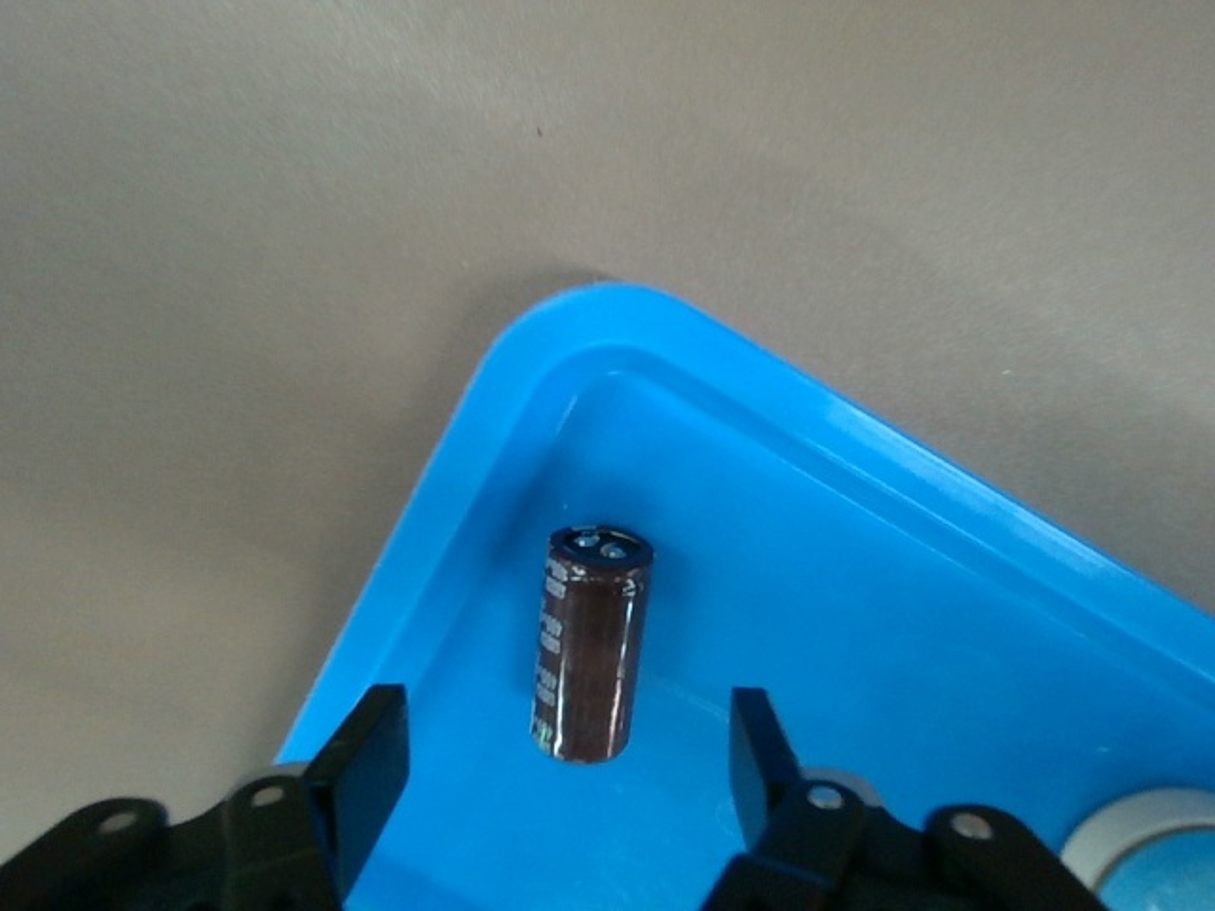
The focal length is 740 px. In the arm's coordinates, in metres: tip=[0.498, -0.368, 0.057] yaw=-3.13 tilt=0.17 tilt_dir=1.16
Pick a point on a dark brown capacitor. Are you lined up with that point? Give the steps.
Dark brown capacitor: at (591, 640)
Where the gripper would land: (583, 665)
Offset right in the picture ≈ 0.002 m
Offset up in the picture ≈ 0.008 m
Picture right, in the arm's axes = (cos(yaw), sin(yaw)) = (cos(-3.13), sin(-3.13)) = (-1.000, -0.012)
Picture up, in the arm's axes = (-sin(yaw), cos(yaw)) = (0.012, -1.000)
Move = offset right × picture right + offset up × picture up = 0.002 × (-1.000, -0.012) + 0.008 × (0.012, -1.000) = (-0.002, -0.008) m
Target = tip + move = (0.498, -0.368) + (-0.002, -0.008) = (0.496, -0.376) m
Length of the move = √((-0.002)² + (-0.008)²) = 0.008 m
Lined up (within 0.02 m)? 0.008 < 0.02, so yes
